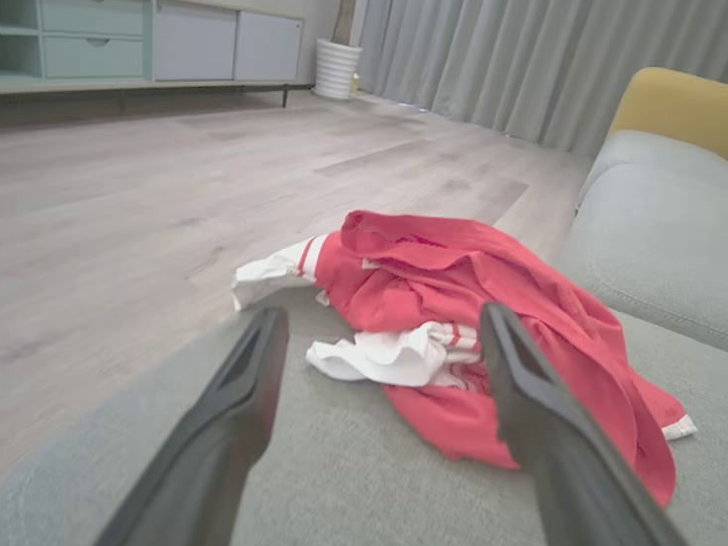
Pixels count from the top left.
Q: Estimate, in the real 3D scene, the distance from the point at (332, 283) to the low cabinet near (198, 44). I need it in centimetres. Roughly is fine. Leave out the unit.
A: 218
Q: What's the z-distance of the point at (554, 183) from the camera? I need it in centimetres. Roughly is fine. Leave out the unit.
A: 260
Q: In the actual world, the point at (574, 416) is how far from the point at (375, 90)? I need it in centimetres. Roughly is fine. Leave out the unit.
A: 436
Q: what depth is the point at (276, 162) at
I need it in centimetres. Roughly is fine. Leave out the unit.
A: 193
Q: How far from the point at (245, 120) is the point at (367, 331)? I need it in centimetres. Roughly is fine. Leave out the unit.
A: 236
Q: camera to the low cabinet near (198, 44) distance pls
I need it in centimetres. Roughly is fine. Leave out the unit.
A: 216
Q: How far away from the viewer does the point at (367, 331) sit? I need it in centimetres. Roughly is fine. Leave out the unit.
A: 31
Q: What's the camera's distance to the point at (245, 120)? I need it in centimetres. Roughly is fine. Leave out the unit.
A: 245
